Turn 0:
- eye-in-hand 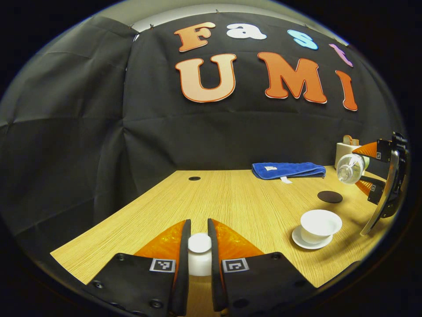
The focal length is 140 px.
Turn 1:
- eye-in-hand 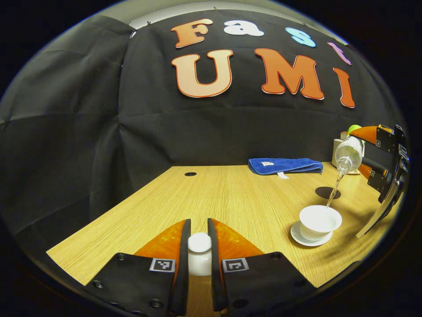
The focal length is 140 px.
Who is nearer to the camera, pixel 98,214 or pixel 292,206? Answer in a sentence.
Comparing how far pixel 98,214 and pixel 292,206 are from the camera, the nearer is pixel 292,206.
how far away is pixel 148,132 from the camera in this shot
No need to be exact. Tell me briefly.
Along the camera's viewing axis, pixel 148,132 is 664mm out.
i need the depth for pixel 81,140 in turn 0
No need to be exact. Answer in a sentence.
Along the camera's viewing axis, pixel 81,140 in turn 0 is 366mm out.
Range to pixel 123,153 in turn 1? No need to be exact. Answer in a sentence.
From where the picture was taken, pixel 123,153 in turn 1 is about 631mm away.
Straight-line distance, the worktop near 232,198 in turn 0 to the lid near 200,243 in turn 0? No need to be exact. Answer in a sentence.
As the crow flies, the worktop near 232,198 in turn 0 to the lid near 200,243 in turn 0 is 347mm.
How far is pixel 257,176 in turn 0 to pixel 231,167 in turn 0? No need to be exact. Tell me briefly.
Straight-line distance, pixel 257,176 in turn 0 to pixel 231,167 in turn 0: 157mm.
